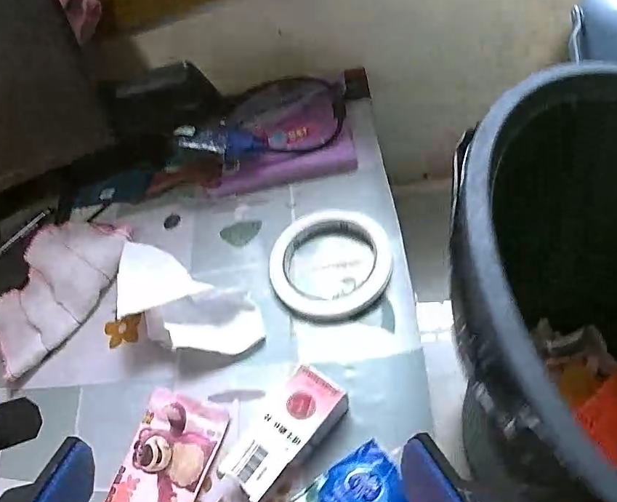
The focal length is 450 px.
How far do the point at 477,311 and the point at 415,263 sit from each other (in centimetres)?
37.1

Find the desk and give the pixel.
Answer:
(14, 383)

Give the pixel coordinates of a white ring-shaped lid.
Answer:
(331, 270)

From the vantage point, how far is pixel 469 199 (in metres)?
0.179

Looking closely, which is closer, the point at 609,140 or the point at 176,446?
the point at 609,140

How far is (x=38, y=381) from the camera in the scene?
14.63 inches

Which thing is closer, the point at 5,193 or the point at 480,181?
the point at 480,181

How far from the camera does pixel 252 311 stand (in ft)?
1.203

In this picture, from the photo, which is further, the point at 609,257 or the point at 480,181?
the point at 609,257

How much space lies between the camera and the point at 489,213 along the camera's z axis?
0.173 meters

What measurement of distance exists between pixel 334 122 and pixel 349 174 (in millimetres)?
65

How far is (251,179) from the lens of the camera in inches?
17.51

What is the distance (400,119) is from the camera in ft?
1.800

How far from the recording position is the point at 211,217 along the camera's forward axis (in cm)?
44.3

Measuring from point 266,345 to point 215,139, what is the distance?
0.686 ft

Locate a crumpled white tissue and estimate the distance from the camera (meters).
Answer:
(184, 303), 0.345 meters

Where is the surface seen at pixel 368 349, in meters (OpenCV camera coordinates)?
(0.045, 0.072, 0.329)

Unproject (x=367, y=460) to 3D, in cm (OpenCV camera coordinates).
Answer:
(4.0, 13.0, 26.0)

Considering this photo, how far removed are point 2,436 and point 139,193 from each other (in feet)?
1.215

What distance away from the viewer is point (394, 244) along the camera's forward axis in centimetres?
37.1

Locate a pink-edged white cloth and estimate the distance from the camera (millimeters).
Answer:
(58, 303), 402 millimeters
